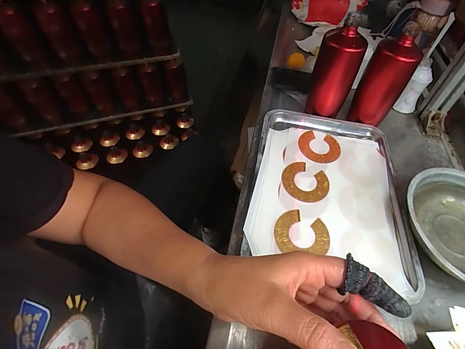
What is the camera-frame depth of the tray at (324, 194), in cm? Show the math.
Edges: (243, 229), (420, 262)
Real span across the line of sight ≈ 31.5 cm
Span in the image = √((420 − 243)² + (262 − 229)²) = 180 px
Focal length ≈ 250 px
Distance = focal length × real span ÷ span in the image = 250 × 31.5 ÷ 180 = 43.8 cm
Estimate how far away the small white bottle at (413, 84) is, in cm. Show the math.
Edges: (432, 60), (399, 112)
Real span across the line of sight ≈ 14.6 cm
Span in the image = √((432 − 399)² + (112 − 60)²) = 62 px
Distance = focal length × real span ÷ span in the image = 250 × 14.6 ÷ 62 = 58.9 cm
